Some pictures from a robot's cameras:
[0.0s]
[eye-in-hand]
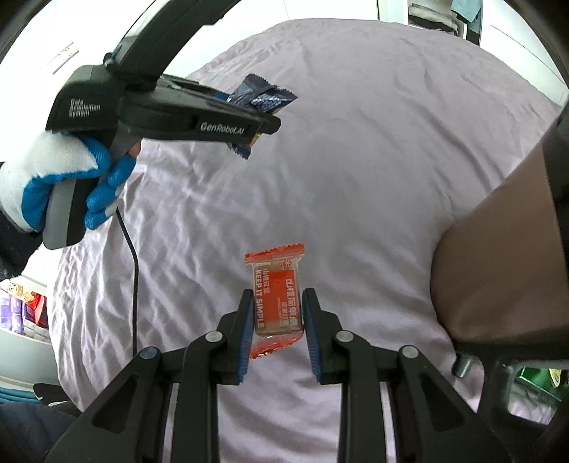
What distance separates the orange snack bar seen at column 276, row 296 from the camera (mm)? 109
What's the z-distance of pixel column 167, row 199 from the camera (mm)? 246
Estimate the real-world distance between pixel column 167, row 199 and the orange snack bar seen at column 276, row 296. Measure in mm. 210
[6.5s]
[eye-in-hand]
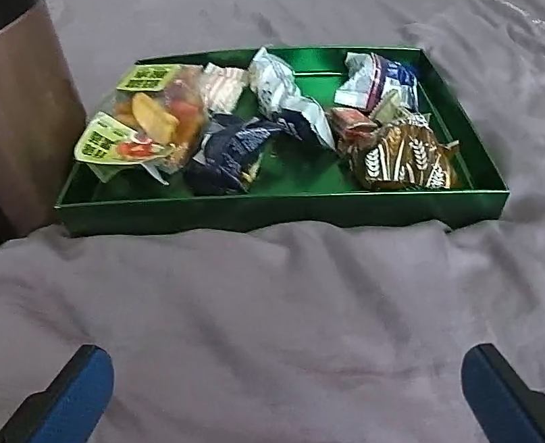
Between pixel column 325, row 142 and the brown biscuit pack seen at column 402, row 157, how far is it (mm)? 75
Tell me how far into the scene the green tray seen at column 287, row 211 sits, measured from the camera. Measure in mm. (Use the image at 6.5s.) 243
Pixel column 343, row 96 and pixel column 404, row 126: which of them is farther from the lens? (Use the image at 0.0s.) pixel column 343, row 96
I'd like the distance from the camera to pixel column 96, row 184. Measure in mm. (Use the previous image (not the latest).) 103
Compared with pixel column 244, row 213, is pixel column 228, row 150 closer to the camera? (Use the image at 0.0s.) no
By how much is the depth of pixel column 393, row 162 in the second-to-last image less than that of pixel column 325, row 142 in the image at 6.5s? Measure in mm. 102
